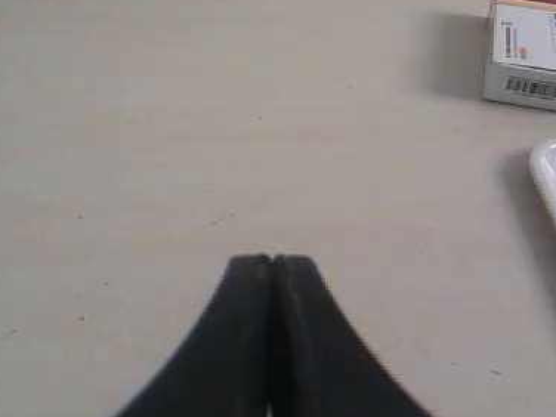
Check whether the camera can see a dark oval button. no
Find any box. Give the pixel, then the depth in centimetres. (536,48), 47.0 cm
